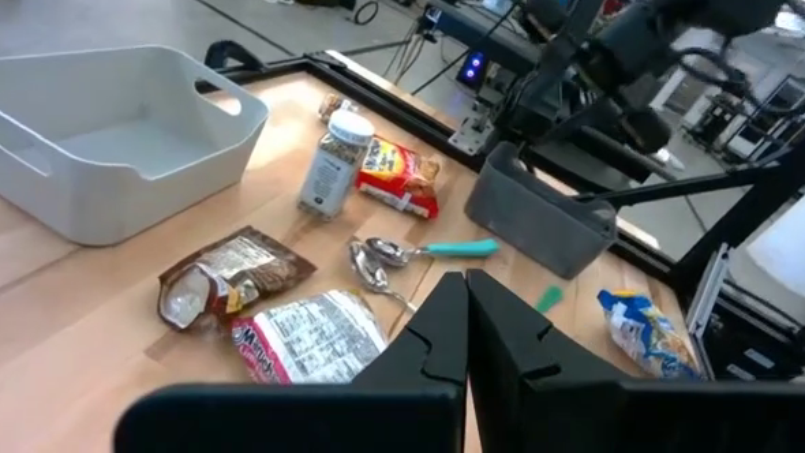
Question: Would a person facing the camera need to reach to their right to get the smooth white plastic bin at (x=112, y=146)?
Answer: yes

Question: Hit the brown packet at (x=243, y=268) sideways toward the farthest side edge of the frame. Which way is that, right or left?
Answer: right

